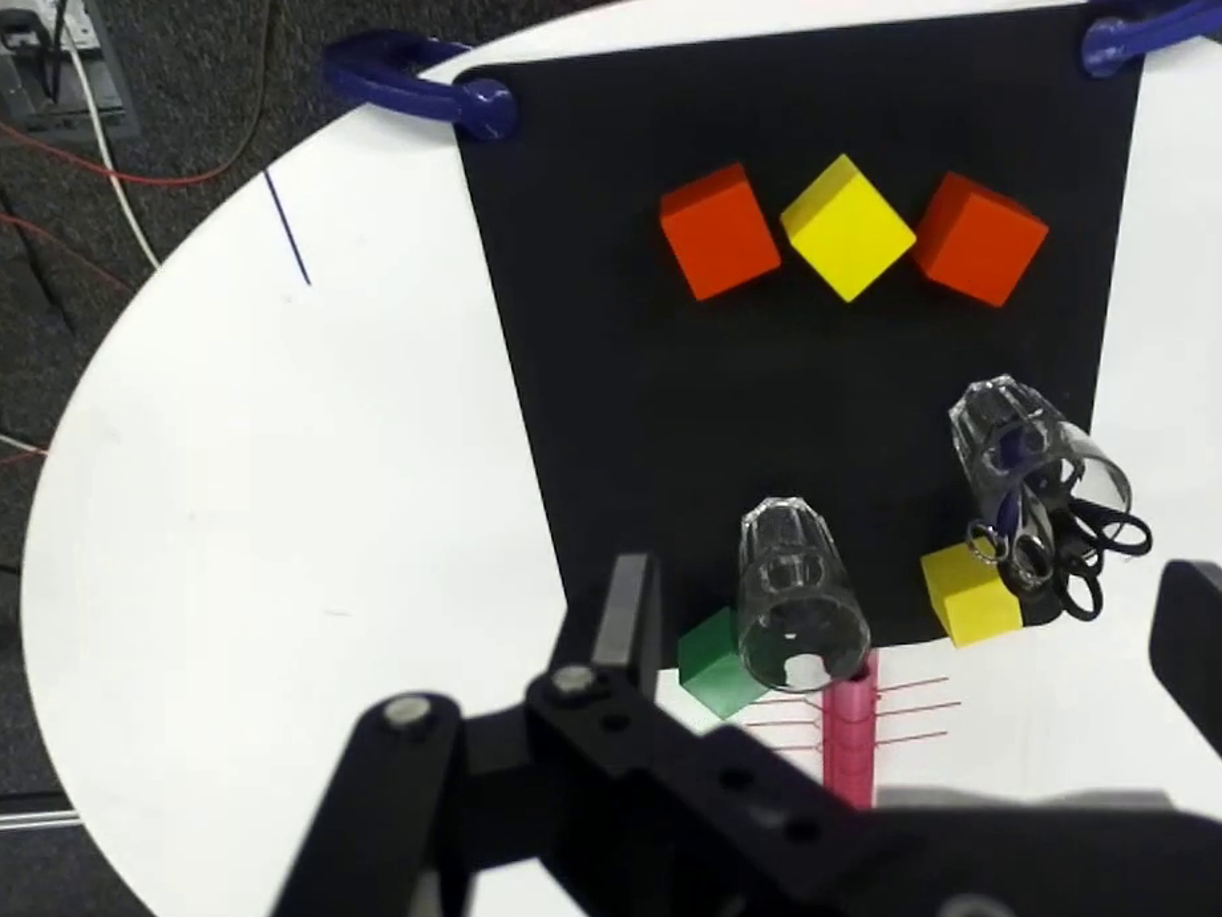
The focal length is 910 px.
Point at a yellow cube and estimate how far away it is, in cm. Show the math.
Position in the image: (848, 234)
Edges: (807, 187), (884, 270)
Apparent span = √((884 - 807)² + (270 - 187)²) = 113 px
Physical span ≈ 6.1 cm
Distance from the camera = focal length · physical span / apparent span = 910 · 6.1 / 113 = 49.1 cm
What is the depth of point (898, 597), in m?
0.68
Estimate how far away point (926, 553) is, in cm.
65.4
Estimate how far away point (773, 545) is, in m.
0.57
